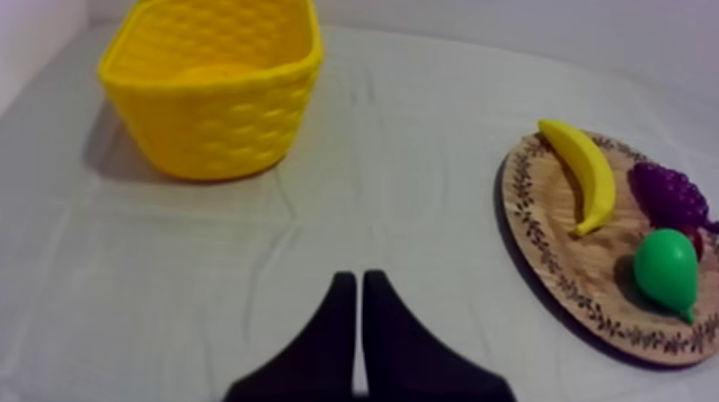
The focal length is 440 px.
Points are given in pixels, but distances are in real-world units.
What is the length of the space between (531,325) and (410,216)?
14.7 centimetres

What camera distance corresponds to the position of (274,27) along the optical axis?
1.558 feet

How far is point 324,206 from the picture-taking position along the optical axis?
395 millimetres

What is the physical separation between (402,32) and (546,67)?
26.1cm

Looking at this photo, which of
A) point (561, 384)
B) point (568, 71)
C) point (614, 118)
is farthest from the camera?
point (568, 71)

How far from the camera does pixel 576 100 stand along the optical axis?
0.620 m

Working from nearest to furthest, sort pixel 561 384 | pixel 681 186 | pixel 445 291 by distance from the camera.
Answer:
pixel 561 384
pixel 445 291
pixel 681 186

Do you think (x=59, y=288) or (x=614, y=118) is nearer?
(x=59, y=288)

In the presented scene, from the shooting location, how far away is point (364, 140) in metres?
0.473

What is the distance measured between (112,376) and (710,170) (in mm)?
816

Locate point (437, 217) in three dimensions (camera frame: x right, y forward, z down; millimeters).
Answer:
(72, 400, 16)

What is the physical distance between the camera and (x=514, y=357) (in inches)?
11.80

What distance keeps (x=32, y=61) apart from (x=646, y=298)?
82.4 centimetres

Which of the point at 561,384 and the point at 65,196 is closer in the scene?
the point at 561,384

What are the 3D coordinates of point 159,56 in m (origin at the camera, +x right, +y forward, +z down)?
(-0.228, 0.443, -0.166)

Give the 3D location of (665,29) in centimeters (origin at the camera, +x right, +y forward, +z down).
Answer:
(61.3, 66.3, -34.5)

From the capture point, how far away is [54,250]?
315mm

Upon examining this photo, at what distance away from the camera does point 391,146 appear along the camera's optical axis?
0.469 metres

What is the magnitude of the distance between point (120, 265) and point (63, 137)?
21.2 centimetres

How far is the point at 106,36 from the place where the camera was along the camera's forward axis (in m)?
0.594

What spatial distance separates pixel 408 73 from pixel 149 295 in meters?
0.449

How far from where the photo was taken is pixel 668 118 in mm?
648

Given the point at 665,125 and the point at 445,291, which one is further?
the point at 665,125
